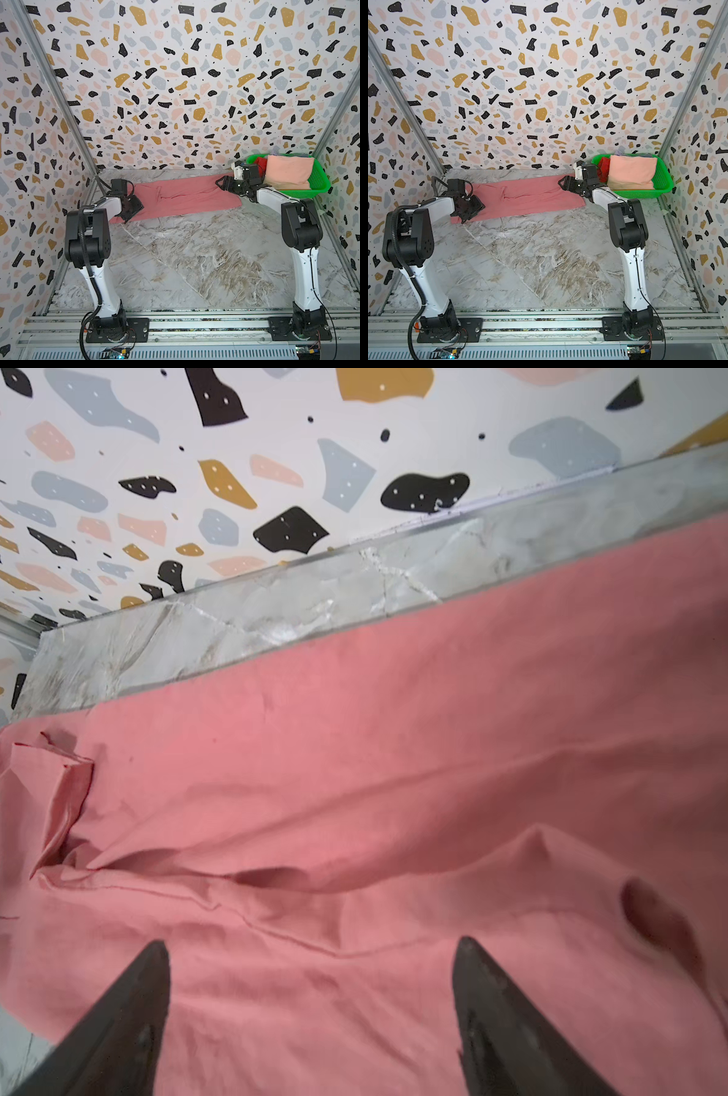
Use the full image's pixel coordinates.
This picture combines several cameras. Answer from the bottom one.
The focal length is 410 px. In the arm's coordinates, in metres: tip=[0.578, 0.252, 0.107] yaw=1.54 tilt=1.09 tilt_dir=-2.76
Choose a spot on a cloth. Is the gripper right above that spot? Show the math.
Cloth: pixel (432, 775)
Going straight down, the gripper lands at: (443, 955)
Error right in the image ≈ 0.007 m (measured parallel to the ground, though from here the point appears left of the landing spot)
Error up in the image ≈ 0.063 m
Image right, in the arm's axes = (cos(yaw), sin(yaw)) = (cos(1.54), sin(1.54)) = (0.031, 1.000)
Image up, in the arm's axes = (-sin(yaw), cos(yaw)) = (-1.000, 0.031)
Move = error right · image right + error up · image up = 0.007 · (0.031, 1.000) + 0.063 · (-1.000, 0.031) = (-0.063, 0.009) m
Goal = tip + move = (0.578, 0.252) + (-0.063, 0.009) = (0.515, 0.261) m
Length of the move = √((-0.063)² + 0.009²) = 0.064 m
Lined up (within 0.02 m)? 0.064 ≥ 0.02, so no
